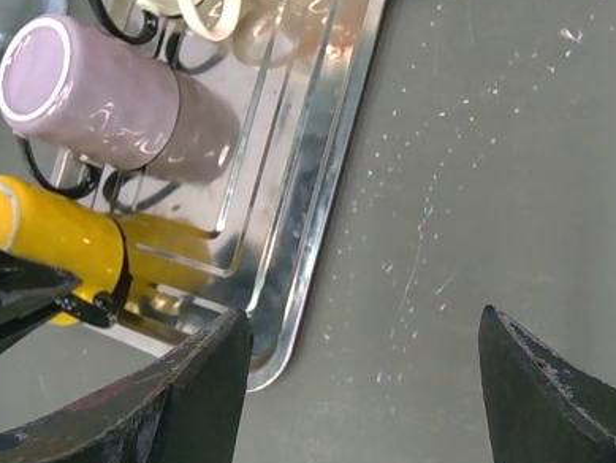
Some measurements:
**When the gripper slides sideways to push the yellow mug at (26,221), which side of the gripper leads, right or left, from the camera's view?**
left

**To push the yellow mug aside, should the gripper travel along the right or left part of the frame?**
left

